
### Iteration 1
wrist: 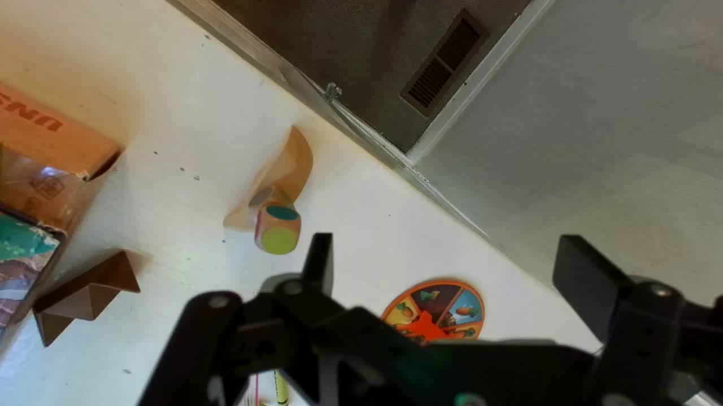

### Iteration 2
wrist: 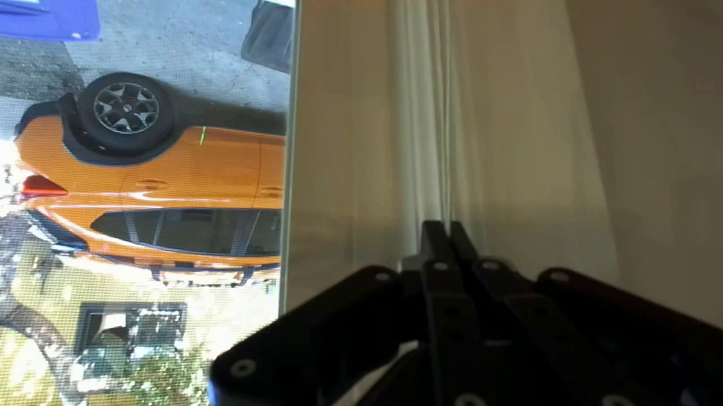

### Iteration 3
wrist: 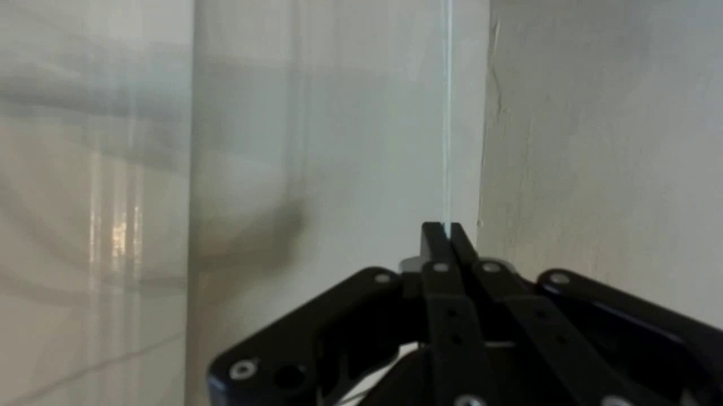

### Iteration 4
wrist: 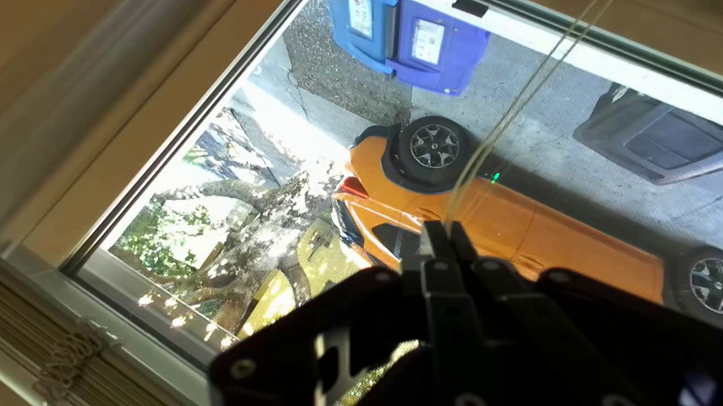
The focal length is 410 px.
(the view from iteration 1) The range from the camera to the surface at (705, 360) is 11.2 centimeters.
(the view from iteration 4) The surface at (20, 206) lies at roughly 27.8 centimeters from the camera.
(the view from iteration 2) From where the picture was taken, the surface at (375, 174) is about 24.5 centimeters away.
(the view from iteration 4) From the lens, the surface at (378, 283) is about 11.6 centimeters away.
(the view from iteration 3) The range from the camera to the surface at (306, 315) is 10.2 centimeters.
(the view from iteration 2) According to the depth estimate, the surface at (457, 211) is 20.7 centimeters from the camera.
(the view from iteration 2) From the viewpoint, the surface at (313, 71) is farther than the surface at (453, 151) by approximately 4.0 centimeters.
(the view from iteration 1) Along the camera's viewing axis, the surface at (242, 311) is 10.8 centimeters out.
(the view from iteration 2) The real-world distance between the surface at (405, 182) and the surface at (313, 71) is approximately 9.1 centimeters.
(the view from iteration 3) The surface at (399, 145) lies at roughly 36.2 centimeters from the camera.
